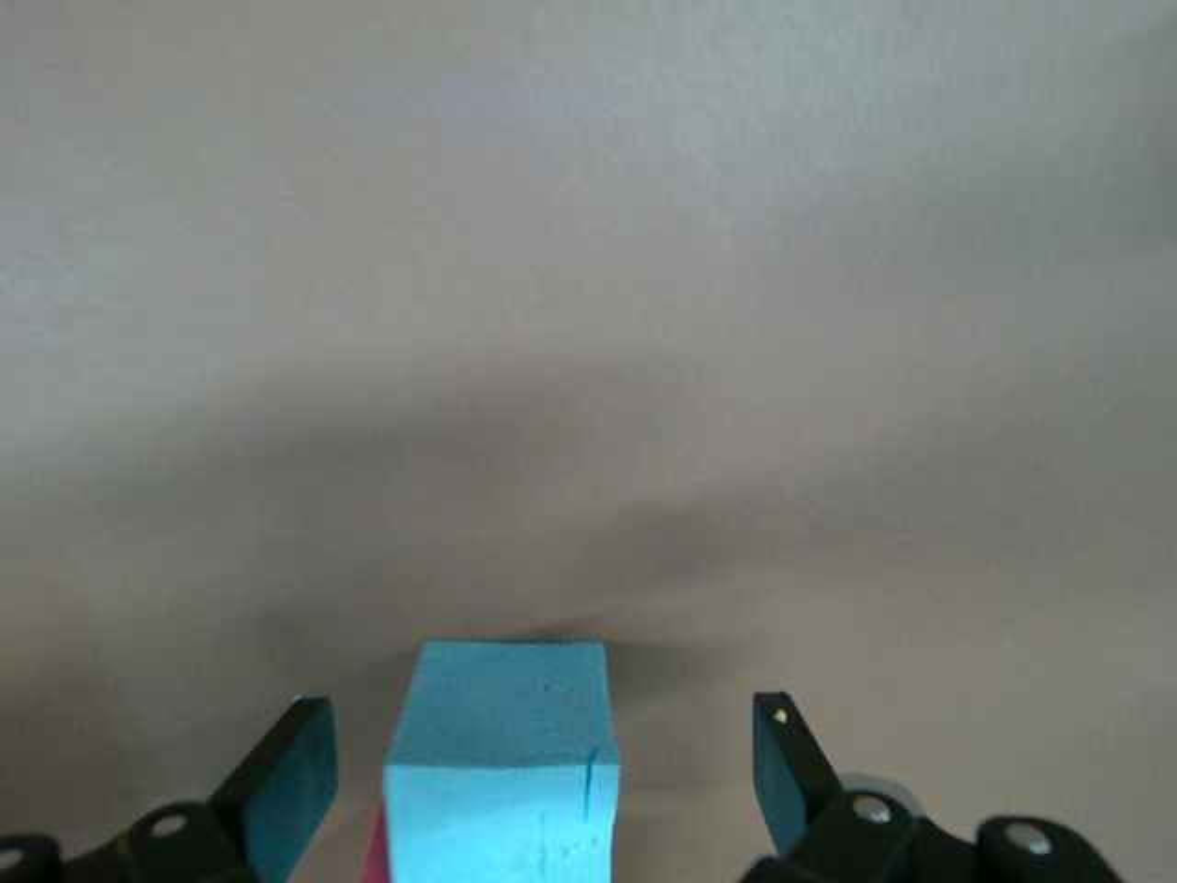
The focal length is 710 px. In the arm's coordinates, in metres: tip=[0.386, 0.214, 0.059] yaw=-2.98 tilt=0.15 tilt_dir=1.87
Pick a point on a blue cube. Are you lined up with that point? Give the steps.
Blue cube: pixel (501, 758)
Spot straight below the gripper: (552, 579)
Offset right in the image ≈ -0.012 m
Offset up in the image ≈ -0.022 m
Image right, in the arm's axes = (cos(yaw), sin(yaw)) = (cos(-2.98), sin(-2.98)) = (-0.987, -0.161)
Image up, in the arm's axes = (-sin(yaw), cos(yaw)) = (0.161, -0.987)
Move = offset right × image right + offset up × image up = -0.012 × (-0.987, -0.161) + (-0.022) × (0.161, -0.987) = (0.008, 0.024) m
New position = tip + move = (0.386, 0.214) + (0.008, 0.024) = (0.394, 0.238) m
Length of the move = √(0.008² + 0.024²) = 0.025 m
Lined up (within 0.02 m)? 0.025 ≥ 0.02, so no
